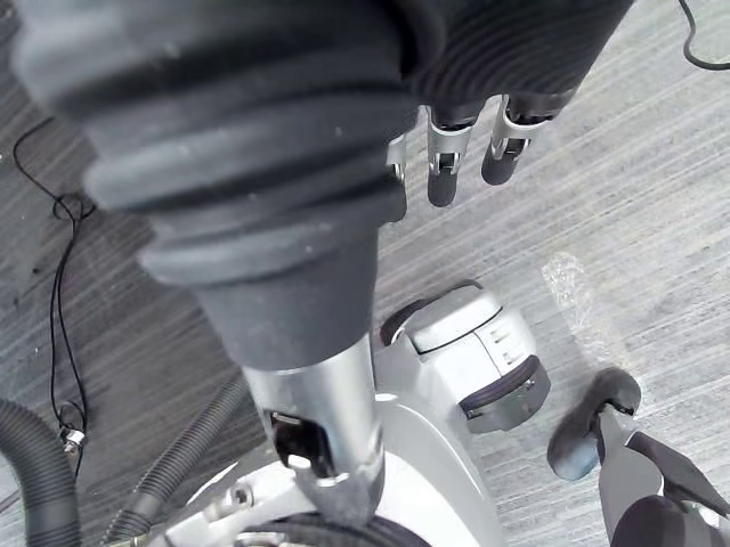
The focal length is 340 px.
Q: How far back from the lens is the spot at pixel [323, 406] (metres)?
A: Around 0.063 metres.
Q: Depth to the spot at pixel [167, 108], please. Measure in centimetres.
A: Around 3.8 centimetres.
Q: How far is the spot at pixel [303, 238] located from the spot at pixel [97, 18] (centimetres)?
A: Around 3.0 centimetres.
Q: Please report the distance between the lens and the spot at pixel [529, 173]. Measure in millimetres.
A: Around 572 millimetres.
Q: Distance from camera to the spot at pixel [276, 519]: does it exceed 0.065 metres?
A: Yes.
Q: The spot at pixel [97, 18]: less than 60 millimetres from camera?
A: Yes.
